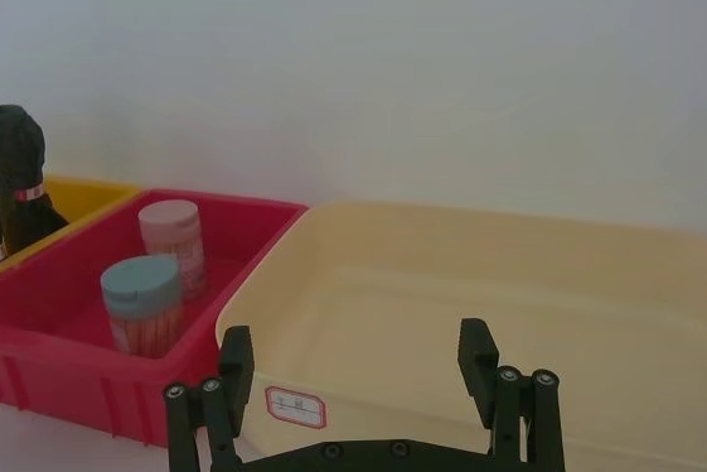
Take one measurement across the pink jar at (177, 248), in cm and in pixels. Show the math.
True span ≈ 4.4 cm
Endpoints: (148, 252), (201, 246)
Span in pixels = √((201 - 148)² + (252 - 246)²) = 53 px
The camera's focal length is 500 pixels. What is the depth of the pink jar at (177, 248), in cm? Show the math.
Distance = focal length · true span / span in pixels = 500 · 4.4 / 53 = 41.5 cm
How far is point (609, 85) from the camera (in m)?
0.372
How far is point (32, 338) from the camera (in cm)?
28.8
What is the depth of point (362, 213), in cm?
46.5
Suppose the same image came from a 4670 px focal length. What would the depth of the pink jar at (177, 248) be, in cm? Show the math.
Distance = focal length · true span / span in pixels = 4670 · 4.4 / 53 = 387.7 cm
